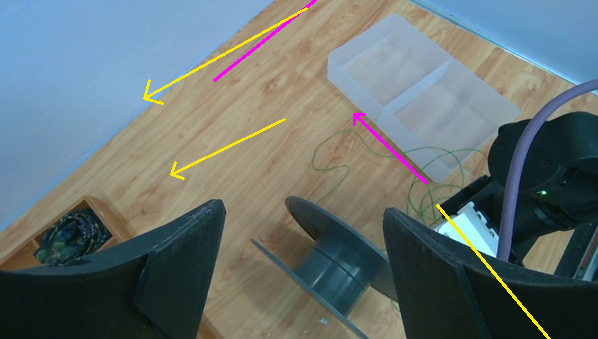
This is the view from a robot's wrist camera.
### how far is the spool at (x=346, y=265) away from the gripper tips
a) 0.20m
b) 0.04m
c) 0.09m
a)

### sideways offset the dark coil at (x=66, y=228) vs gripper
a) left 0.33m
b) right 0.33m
a)

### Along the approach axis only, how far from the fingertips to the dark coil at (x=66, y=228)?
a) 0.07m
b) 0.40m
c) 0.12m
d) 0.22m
c)

